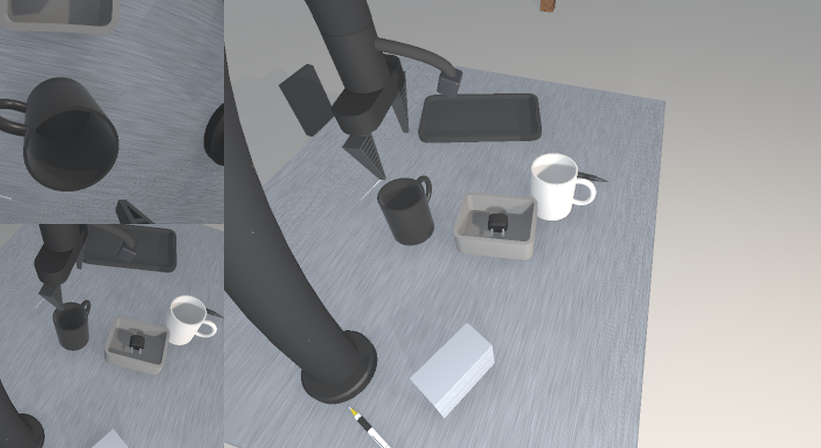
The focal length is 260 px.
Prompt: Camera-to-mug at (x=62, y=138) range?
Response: From the viewpoint of this photo, the mug at (x=62, y=138) is 272 mm away.

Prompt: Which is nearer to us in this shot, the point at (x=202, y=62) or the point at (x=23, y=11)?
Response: Between the point at (x=202, y=62) and the point at (x=23, y=11), the one closer to the camera is the point at (x=23, y=11).

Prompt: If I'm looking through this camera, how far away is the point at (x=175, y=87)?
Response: The point at (x=175, y=87) appears at a camera distance of 298 mm.

